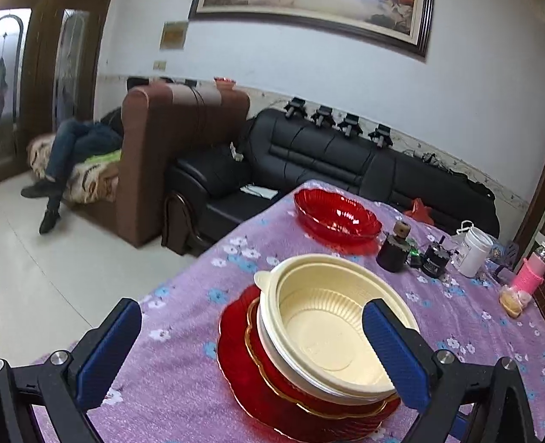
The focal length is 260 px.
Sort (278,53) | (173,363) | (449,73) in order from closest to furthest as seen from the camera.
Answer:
1. (173,363)
2. (449,73)
3. (278,53)

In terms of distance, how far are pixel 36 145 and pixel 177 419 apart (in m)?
2.511

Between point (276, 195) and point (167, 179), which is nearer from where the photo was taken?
point (167, 179)

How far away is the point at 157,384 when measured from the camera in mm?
189

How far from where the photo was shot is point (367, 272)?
0.826 ft

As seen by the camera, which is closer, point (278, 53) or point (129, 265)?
point (129, 265)

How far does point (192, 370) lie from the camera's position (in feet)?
0.709

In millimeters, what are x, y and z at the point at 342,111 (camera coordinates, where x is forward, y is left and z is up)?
(1655, -492, 751)

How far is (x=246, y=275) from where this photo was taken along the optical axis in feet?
1.168

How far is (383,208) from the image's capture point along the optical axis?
757 millimetres

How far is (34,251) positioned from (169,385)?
5.373 feet

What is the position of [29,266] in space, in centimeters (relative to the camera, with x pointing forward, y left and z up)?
(100.8, 139.1, -26.0)

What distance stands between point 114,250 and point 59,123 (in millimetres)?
1995

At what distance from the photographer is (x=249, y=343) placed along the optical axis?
0.189 meters

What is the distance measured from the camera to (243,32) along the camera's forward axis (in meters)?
1.648

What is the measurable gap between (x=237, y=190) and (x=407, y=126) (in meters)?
1.209

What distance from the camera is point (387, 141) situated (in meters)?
1.544

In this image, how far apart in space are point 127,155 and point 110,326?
1.329m

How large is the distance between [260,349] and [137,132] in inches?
47.98

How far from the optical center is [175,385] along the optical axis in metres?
0.196

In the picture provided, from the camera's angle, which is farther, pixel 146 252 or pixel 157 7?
pixel 157 7

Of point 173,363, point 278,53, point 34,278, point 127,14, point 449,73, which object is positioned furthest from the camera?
point 127,14

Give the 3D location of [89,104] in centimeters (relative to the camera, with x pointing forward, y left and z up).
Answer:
(231.6, 212.7, 139.7)
